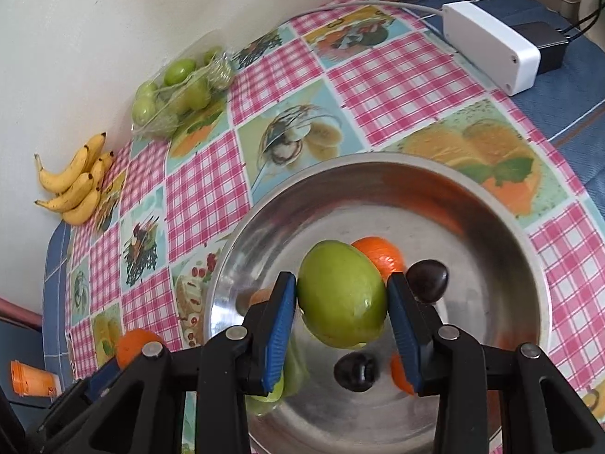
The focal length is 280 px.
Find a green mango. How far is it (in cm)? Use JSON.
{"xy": [342, 298], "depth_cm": 10.4}
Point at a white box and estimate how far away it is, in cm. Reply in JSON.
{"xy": [492, 44], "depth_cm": 18.9}
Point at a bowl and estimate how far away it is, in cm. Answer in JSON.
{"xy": [492, 208], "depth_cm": 14.9}
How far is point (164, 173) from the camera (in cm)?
32.7
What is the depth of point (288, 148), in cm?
26.5
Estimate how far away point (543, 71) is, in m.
0.198
